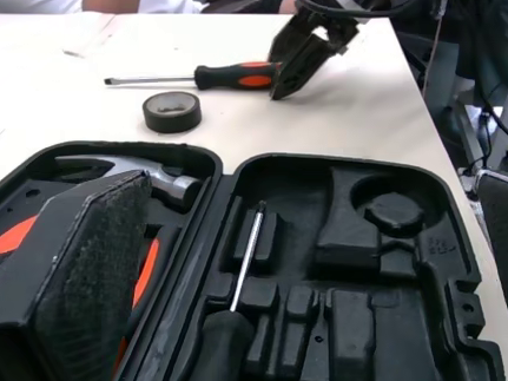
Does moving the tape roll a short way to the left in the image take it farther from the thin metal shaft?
Yes
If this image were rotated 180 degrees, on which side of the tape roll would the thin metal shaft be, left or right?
Left
